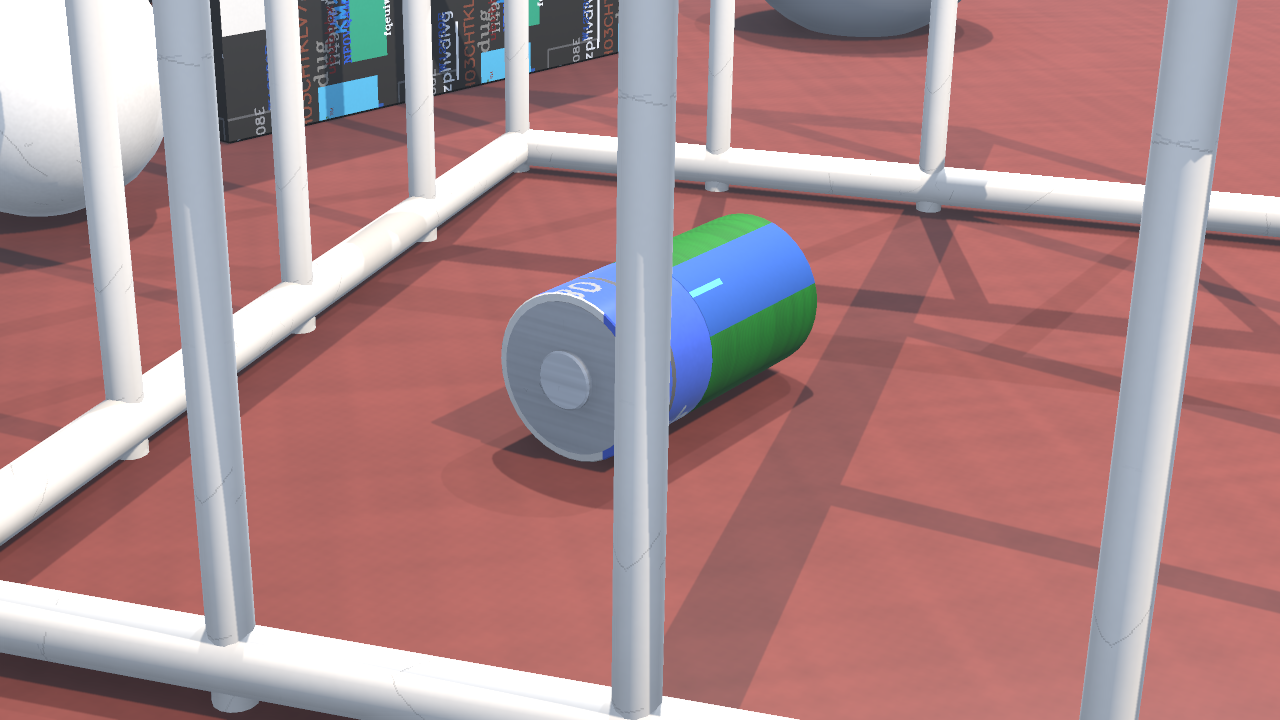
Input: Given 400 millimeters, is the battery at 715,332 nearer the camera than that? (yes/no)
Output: Yes.
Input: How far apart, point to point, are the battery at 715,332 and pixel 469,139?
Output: 185 millimeters.
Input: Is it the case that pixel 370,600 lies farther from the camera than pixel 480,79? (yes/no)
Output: No.
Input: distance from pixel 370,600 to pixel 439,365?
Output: 80 millimeters.
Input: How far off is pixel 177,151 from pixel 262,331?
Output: 118 millimeters.
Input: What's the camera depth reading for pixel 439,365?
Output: 299 millimeters.
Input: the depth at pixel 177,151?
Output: 177 millimeters.
